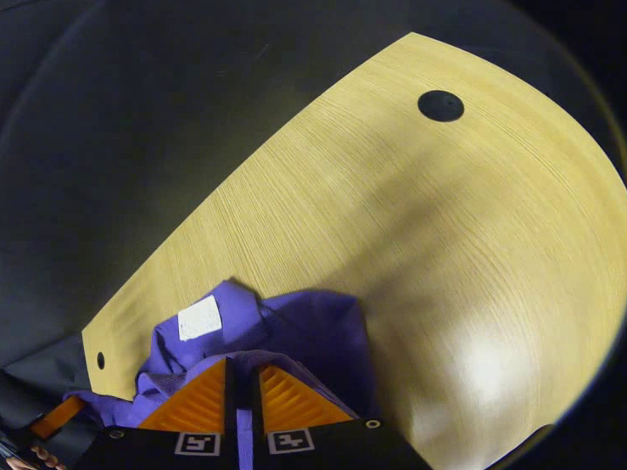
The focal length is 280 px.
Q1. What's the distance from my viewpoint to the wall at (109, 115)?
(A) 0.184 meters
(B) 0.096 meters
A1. A

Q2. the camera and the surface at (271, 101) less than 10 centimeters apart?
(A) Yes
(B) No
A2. B

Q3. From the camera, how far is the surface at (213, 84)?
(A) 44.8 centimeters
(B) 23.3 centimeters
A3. B

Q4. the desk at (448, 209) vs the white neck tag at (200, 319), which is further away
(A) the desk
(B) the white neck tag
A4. B

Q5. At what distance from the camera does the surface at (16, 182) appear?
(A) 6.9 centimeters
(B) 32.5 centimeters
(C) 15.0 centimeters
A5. C

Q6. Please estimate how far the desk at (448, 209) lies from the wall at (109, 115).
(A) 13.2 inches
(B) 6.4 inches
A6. A

